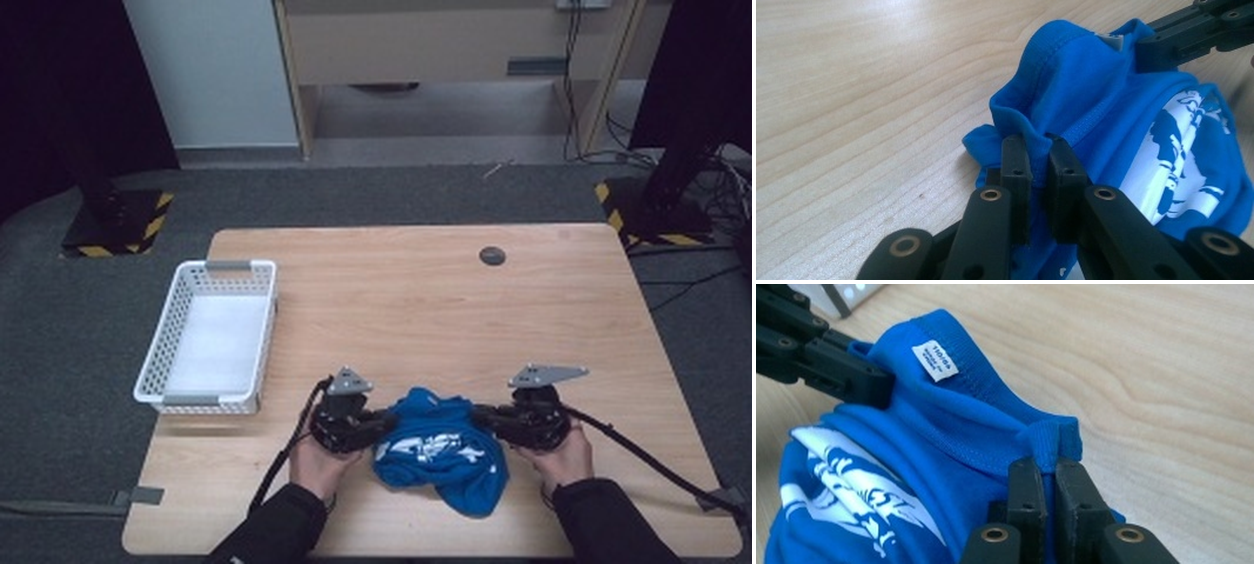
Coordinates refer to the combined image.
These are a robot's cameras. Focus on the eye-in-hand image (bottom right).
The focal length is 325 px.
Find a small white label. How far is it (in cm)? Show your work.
Position in the image: (934, 360)
Edges: (925, 367), (946, 352)
Size in the image = sqrt((946 - 925)**2 + (367 - 352)**2) = 26 px
Actual size ~ 1.0 cm
Depth = focal length * actual size / size in the image = 325 * 1.0 / 26 = 12.5 cm
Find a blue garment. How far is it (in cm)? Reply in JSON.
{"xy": [947, 426], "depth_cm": 12.5}
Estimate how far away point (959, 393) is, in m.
0.12
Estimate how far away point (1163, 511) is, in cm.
13.4
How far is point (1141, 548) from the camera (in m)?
0.07
